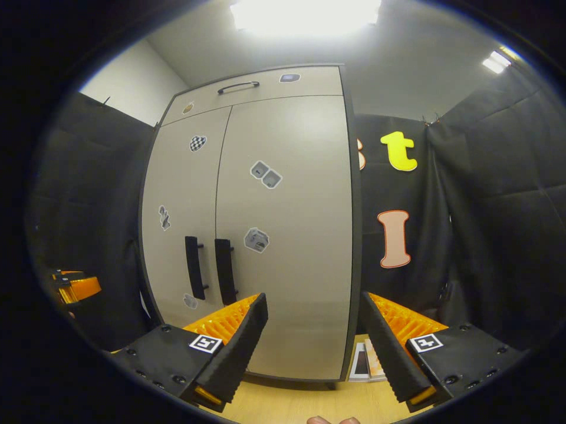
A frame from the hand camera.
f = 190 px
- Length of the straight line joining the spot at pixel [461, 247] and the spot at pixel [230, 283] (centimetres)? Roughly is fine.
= 83
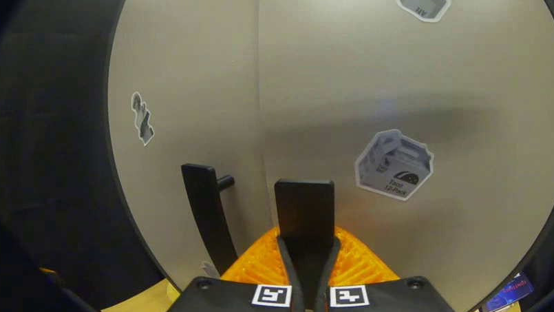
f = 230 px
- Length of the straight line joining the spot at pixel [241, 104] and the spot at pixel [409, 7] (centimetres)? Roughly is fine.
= 14
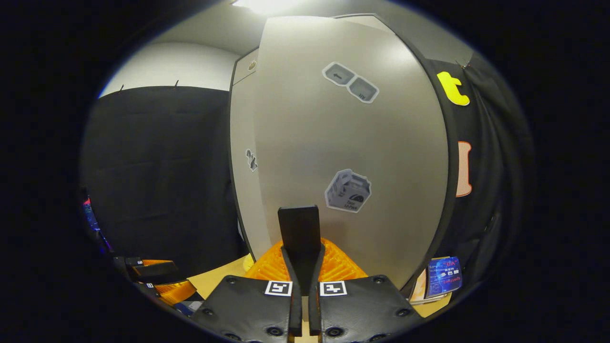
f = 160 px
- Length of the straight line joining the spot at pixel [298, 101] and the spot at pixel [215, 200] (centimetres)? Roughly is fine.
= 79
